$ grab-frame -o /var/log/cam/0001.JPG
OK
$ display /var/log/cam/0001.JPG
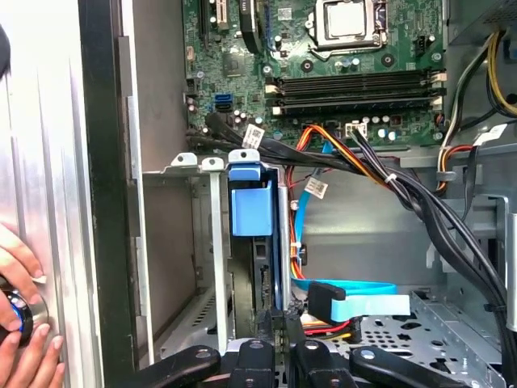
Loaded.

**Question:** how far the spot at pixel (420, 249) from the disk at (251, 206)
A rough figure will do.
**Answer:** 23 cm

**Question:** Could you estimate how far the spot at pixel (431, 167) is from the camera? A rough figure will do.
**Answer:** 31 cm

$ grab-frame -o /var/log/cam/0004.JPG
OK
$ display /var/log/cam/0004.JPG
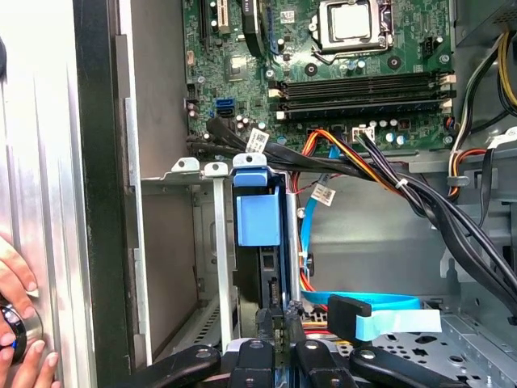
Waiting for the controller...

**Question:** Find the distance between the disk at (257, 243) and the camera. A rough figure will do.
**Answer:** 17 cm

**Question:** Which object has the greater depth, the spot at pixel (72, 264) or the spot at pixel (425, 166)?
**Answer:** the spot at pixel (72, 264)

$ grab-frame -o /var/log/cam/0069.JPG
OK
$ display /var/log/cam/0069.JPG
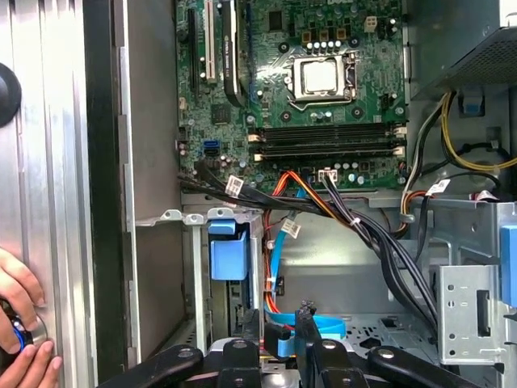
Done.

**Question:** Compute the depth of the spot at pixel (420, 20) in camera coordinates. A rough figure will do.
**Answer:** 31 cm

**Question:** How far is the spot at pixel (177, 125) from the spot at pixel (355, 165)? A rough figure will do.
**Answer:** 20 cm

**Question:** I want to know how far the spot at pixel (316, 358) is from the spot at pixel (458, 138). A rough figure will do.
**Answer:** 33 cm

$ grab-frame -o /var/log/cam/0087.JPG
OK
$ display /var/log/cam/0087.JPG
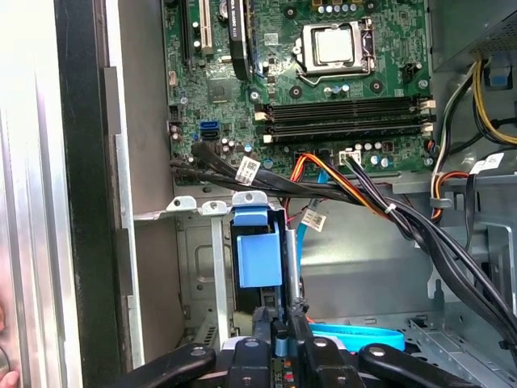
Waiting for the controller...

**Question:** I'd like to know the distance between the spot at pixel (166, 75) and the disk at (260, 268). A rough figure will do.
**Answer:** 22 cm

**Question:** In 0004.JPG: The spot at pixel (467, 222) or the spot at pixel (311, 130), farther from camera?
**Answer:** the spot at pixel (311, 130)

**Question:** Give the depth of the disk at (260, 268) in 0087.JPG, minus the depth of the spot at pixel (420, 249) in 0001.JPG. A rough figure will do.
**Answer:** -16 cm

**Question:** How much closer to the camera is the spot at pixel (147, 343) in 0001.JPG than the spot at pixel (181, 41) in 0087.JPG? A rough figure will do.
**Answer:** 12 cm

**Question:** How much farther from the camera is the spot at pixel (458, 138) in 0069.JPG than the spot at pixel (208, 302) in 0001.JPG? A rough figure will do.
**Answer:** 6 cm

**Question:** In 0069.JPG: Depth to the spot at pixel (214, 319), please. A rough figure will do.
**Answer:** 22 cm

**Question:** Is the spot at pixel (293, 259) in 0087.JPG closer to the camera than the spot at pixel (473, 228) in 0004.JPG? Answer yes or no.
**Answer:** yes

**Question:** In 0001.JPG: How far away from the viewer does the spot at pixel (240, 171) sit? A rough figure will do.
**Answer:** 17 cm

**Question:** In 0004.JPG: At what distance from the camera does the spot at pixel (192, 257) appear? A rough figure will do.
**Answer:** 31 cm

